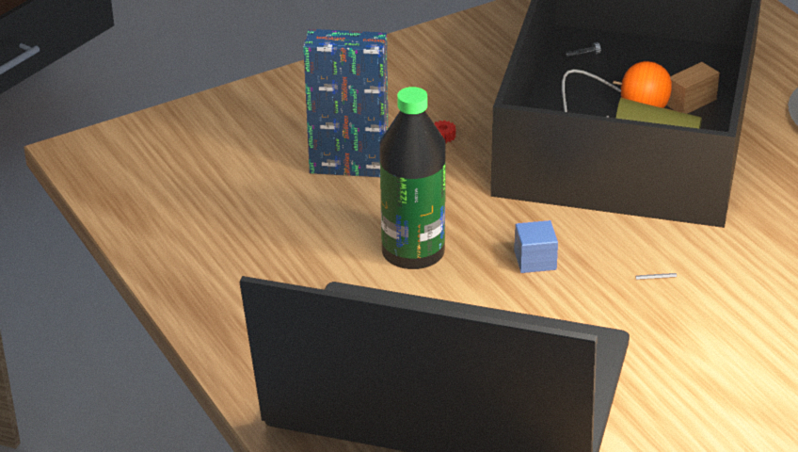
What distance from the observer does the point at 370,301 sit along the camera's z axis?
1662 mm

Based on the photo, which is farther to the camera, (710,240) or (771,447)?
(710,240)

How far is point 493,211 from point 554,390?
457mm

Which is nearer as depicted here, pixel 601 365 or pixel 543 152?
pixel 601 365

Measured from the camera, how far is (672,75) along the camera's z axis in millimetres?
2242

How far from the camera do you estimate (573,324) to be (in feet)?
6.335

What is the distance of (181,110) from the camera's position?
226.8 centimetres

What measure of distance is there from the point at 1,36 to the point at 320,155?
1.260 m

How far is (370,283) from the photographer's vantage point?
2.005 meters

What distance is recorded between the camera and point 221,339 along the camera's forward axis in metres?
1.936

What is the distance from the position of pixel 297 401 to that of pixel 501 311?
0.874ft

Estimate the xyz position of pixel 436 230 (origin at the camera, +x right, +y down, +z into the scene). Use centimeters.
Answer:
(3.9, 0.4, 200.4)

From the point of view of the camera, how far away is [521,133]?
6.771ft

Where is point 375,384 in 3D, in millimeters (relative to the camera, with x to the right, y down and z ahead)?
(-22, 145, 1740)

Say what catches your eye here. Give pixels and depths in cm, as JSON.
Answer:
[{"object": "block", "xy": [694, 88], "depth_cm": 223.1}, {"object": "gear", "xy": [446, 130], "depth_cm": 220.7}]

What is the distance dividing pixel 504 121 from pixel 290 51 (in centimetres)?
170.6

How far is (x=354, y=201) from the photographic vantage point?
2121 millimetres
